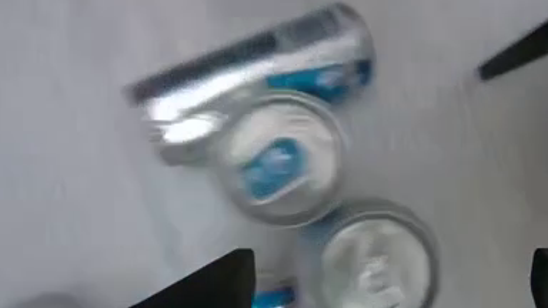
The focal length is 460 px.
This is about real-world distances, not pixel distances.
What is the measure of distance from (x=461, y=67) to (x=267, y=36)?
138 mm

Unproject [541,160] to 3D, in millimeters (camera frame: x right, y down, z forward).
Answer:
(186, 4, 298)

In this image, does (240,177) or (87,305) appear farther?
(87,305)

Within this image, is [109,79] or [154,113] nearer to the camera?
[154,113]

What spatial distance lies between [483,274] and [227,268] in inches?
9.99

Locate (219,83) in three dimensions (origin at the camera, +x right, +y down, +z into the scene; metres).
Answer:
(-0.028, -0.037, 0.257)

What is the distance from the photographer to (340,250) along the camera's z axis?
17.7 cm

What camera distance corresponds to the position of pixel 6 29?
0.32 metres

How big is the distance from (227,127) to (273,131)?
0.054 ft

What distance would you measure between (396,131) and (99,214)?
7.67 inches

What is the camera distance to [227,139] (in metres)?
0.17

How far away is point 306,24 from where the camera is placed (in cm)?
26.3

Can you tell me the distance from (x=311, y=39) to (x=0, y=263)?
22.7cm

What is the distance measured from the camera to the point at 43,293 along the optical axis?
296 millimetres

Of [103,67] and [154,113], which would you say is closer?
[154,113]

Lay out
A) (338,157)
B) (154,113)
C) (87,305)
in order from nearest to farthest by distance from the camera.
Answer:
(338,157) < (154,113) < (87,305)

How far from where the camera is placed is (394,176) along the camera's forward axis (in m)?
0.30

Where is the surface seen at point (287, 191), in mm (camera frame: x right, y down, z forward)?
(5, 14, 168)

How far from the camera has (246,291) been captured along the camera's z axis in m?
0.10

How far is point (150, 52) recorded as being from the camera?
31.2cm

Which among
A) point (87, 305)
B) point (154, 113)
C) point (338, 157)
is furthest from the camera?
point (87, 305)

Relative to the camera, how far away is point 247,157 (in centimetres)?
17.1
